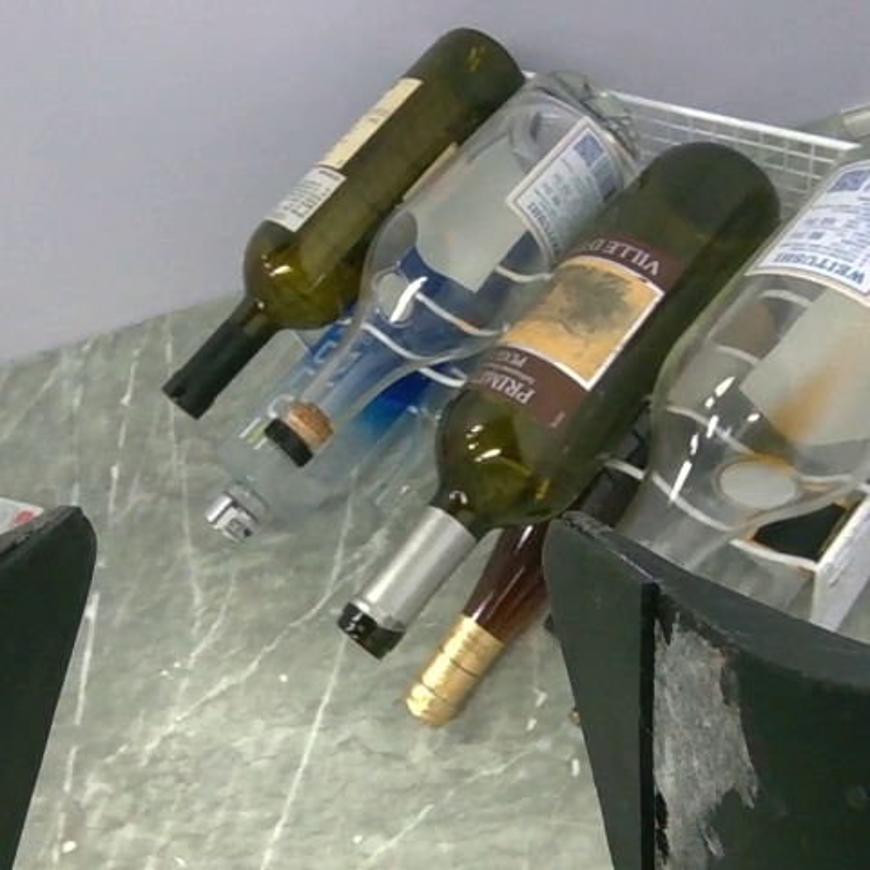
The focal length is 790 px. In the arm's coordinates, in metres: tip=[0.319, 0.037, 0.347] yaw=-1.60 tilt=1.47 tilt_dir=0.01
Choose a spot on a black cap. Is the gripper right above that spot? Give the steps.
Black cap: pixel (379, 638)
Spot straight below the gripper: (571, 801)
Error right in the picture ≈ -0.054 m
Error up in the picture ≈ 0.047 m
Picture right, in the arm's axes = (cos(yaw), sin(yaw)) = (cos(-1.60), sin(-1.60)) = (-0.029, -1.000)
Picture up, in the arm's axes = (-sin(yaw), cos(yaw)) = (1.000, -0.029)
Move = error right × picture right + error up × picture up = -0.054 × (-0.029, -1.000) + 0.047 × (1.000, -0.029) = (0.049, 0.053) m
Goal = tip + move = (0.319, 0.037) + (0.049, 0.053) = (0.368, 0.090) m
Distance to move = √(0.049² + 0.053²) = 0.072 m
Lined up (within 0.02 m)? 0.072 ≥ 0.02, so no
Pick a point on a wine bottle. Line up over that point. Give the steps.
Wine bottle: pixel (303, 254)
Spot straight below the gripper: (571, 801)
Error right in the picture ≈ -0.086 m
Error up in the picture ≈ 0.266 m
Picture right, in the arm's axes = (cos(yaw), sin(yaw)) = (cos(-1.60), sin(-1.60)) = (-0.029, -1.000)
Picture up, in the arm's axes = (-sin(yaw), cos(yaw)) = (1.000, -0.029)
Move = error right × picture right + error up × picture up = -0.086 × (-0.029, -1.000) + 0.266 × (1.000, -0.029) = (0.268, 0.078) m
Goal = tip + move = (0.319, 0.037) + (0.268, 0.078) = (0.587, 0.115) m
Distance to move = √(0.268² + 0.078²) = 0.279 m
Lined up before the move (within 0.02 m)? 0.279 ≥ 0.02, so no
